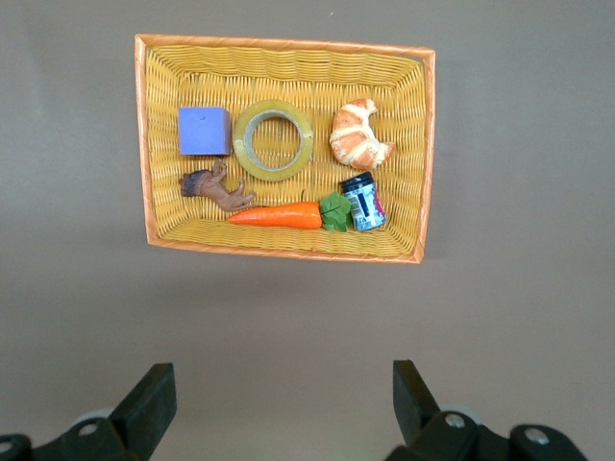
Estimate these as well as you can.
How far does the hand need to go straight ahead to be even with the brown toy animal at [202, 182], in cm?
roughly 39.0 centimetres
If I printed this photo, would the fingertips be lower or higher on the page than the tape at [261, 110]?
lower
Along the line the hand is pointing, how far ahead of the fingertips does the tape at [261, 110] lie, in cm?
roughly 36.5 centimetres
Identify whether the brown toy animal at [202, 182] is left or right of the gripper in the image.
left
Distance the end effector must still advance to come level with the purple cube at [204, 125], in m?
roughly 0.355 metres
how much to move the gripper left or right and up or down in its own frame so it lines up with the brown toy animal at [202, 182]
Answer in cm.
left 14.1 centimetres, up 8.7 centimetres
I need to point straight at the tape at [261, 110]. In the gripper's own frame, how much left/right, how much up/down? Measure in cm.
left 5.1 centimetres, up 18.4 centimetres
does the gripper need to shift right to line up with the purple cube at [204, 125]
no
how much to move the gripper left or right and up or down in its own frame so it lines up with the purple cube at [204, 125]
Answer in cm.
left 12.7 centimetres, up 16.3 centimetres
